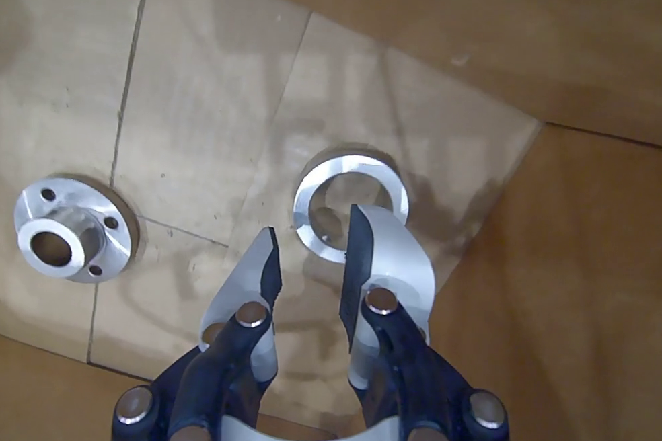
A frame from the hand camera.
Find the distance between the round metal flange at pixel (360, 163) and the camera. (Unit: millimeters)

136

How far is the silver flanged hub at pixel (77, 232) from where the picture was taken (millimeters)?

145

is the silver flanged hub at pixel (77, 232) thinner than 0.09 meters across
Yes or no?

yes

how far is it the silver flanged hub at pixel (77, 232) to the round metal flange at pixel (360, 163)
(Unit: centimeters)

12.9

